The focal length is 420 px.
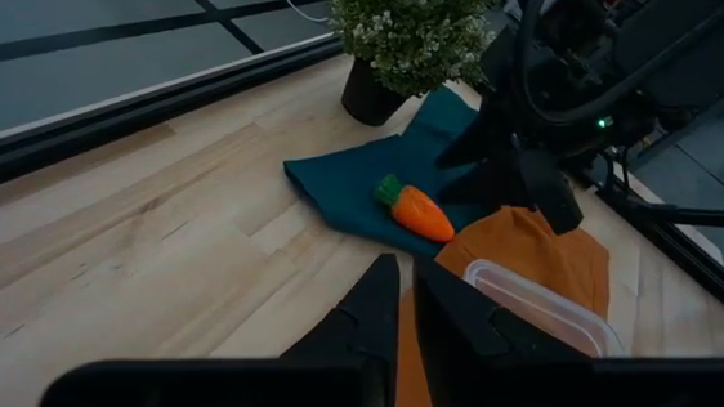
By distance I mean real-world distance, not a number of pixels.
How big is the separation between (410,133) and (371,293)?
1.530ft

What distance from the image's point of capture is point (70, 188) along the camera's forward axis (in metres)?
0.301

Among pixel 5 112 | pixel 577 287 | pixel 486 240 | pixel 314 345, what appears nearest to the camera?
pixel 314 345

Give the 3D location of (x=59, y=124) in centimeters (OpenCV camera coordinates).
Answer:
(-22.8, -6.0, 31.5)

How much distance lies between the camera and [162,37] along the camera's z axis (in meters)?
1.819

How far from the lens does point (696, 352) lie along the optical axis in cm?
53.9

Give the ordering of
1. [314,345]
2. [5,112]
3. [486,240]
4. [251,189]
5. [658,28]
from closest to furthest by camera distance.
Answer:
[314,345] < [658,28] < [251,189] < [486,240] < [5,112]

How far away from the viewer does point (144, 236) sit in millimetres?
305

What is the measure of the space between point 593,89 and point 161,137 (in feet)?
1.136

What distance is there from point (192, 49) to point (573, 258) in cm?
184.6

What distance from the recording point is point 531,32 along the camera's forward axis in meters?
0.276

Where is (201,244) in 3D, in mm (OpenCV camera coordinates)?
(-123, 31, 321)

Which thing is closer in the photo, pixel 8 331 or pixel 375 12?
pixel 8 331

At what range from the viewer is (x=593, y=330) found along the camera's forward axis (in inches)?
14.45

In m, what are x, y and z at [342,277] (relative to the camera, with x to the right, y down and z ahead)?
(-0.017, 0.064, 0.361)

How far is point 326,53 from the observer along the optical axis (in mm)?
557

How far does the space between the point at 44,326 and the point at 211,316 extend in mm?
95

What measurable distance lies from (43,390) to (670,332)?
664mm

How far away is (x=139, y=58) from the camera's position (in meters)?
1.681

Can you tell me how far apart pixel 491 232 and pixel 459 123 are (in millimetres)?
209

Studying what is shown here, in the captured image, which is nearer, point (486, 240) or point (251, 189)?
point (251, 189)

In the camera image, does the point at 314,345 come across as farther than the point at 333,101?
No

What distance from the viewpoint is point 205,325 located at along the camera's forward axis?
28.7 centimetres
